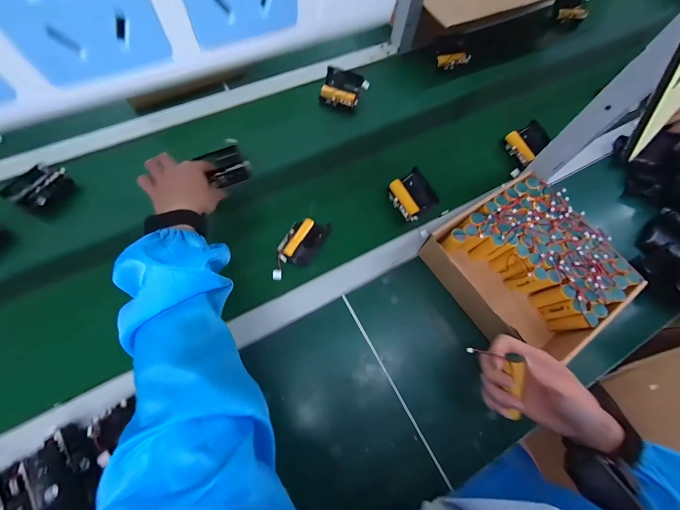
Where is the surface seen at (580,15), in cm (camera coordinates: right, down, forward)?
(63.4, -63.1, 77.5)

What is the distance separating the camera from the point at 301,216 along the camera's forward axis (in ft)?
1.781

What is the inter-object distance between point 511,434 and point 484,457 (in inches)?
1.94

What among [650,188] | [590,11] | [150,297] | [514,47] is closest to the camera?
[150,297]

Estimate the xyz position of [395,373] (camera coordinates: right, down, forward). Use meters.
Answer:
(0.081, 0.174, 0.433)

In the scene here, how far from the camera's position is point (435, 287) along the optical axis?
1.590ft

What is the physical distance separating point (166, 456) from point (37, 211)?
48.8 cm

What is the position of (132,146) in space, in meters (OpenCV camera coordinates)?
(-0.395, -0.206, 0.560)

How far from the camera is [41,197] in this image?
1.537ft

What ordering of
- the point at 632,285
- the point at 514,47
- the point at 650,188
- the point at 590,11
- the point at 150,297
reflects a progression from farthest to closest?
the point at 514,47 → the point at 590,11 → the point at 650,188 → the point at 632,285 → the point at 150,297

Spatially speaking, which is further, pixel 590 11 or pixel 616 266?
pixel 590 11

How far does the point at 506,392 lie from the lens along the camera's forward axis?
32.3cm

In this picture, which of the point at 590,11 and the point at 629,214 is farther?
the point at 590,11

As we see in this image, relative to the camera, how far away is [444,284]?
1.576 feet

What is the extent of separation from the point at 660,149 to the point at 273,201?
753 mm

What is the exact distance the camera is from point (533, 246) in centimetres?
43.8

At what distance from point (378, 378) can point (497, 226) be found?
289mm

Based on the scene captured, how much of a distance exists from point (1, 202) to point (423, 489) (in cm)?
76.0

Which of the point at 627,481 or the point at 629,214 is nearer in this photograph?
the point at 627,481

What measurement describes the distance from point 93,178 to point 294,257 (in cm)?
40.2

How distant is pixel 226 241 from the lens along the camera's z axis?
497 millimetres

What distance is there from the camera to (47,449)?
1.074 feet

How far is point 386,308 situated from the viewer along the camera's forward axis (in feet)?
1.519
